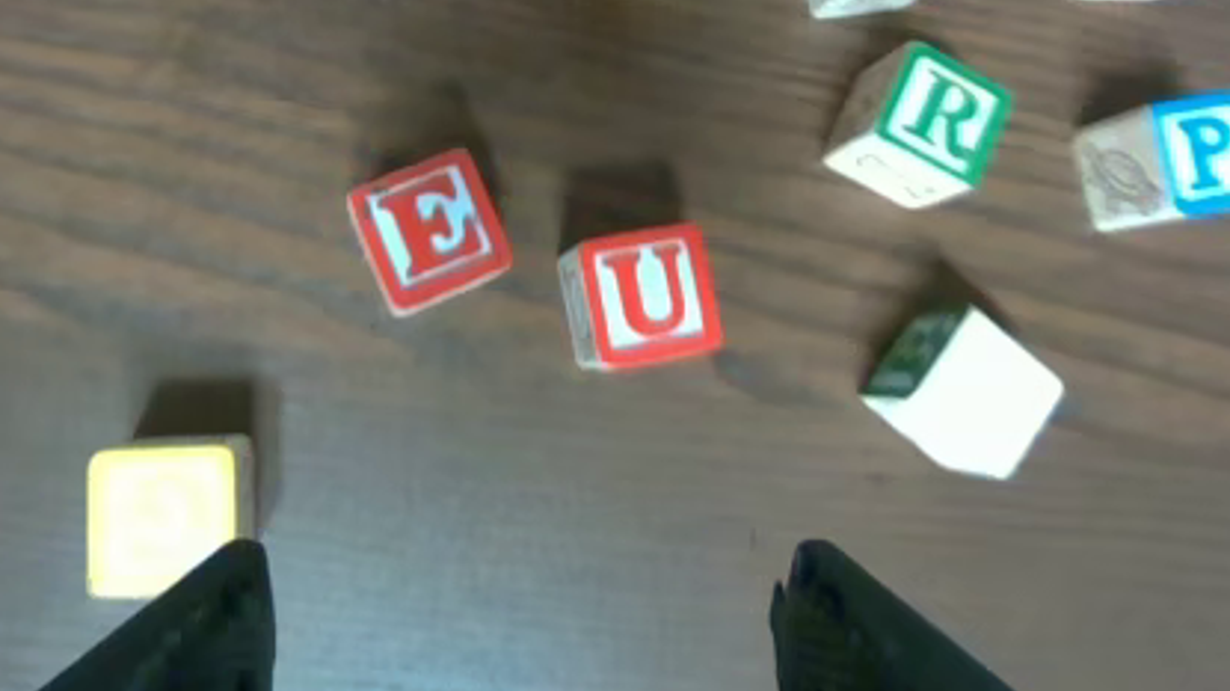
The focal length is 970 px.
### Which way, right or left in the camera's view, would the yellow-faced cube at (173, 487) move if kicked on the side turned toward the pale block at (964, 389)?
left

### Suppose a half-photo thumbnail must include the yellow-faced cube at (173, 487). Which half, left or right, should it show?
left

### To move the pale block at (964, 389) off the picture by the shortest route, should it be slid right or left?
right

